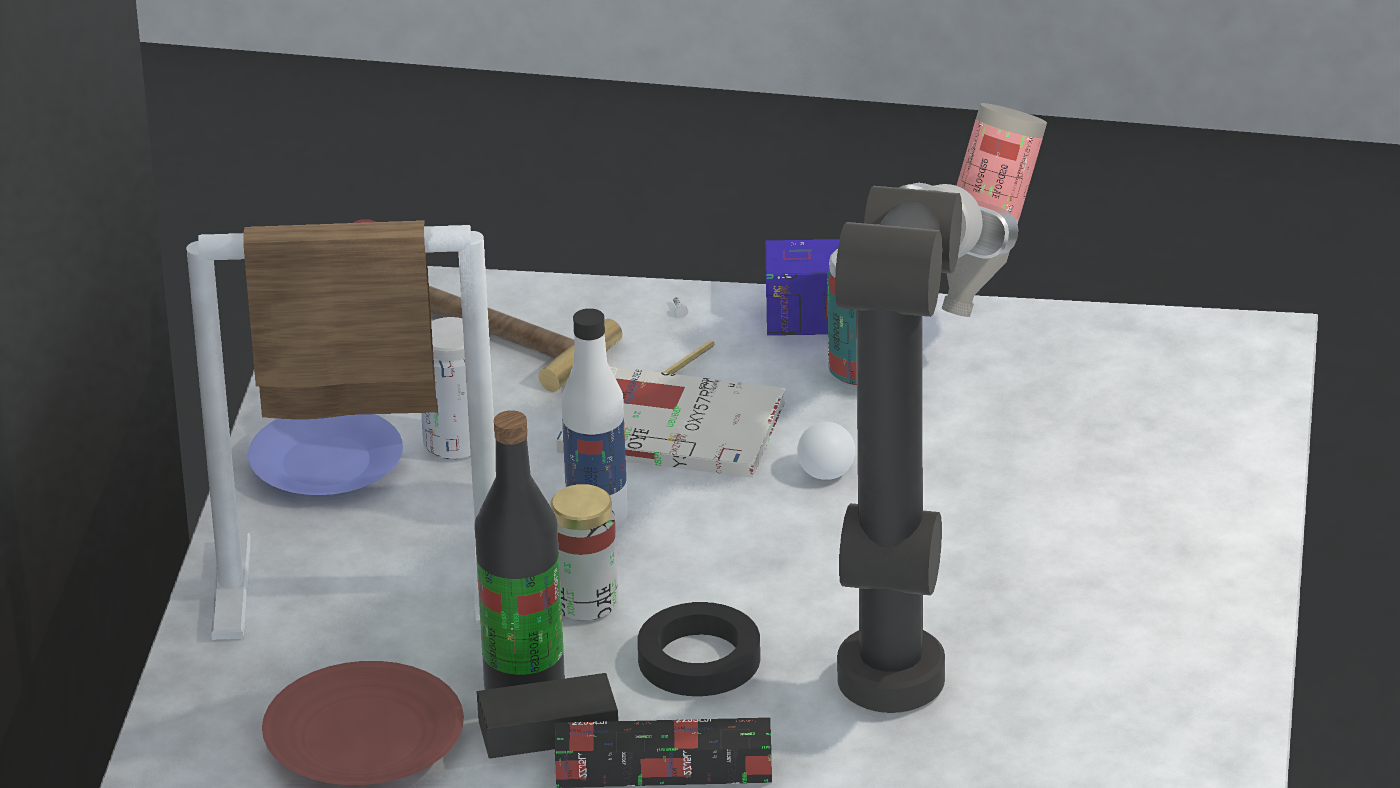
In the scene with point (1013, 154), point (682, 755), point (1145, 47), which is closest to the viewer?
point (682, 755)

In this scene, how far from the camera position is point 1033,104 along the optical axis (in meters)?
7.437

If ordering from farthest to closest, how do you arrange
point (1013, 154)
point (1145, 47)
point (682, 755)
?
point (1145, 47) > point (1013, 154) > point (682, 755)

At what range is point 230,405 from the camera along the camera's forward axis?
6876 mm

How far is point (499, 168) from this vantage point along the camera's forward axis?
735.9 cm

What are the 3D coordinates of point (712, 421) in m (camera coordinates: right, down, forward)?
(0.013, 0.028, 5.123)

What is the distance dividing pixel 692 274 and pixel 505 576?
246.0 centimetres

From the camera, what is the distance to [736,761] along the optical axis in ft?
15.268

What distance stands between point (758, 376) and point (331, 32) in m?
2.521

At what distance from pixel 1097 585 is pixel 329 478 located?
775 millimetres

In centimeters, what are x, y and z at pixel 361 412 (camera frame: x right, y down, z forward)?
(-32.0, 1.8, 484.2)

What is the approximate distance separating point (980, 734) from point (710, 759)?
0.850 feet

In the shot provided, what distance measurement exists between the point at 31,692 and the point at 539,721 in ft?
1.969

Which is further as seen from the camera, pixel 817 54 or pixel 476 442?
pixel 817 54

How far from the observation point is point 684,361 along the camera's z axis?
17.159ft

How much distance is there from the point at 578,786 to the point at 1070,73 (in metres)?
2.921

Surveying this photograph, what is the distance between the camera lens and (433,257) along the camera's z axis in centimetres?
716.8

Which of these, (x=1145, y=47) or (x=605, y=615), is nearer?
(x=605, y=615)

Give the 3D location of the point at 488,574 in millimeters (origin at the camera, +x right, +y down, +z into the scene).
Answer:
(-194, 166, 4694)

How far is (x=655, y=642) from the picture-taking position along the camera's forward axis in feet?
15.775

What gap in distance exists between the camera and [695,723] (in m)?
4.677

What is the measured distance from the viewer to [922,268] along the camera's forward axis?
14.701 ft
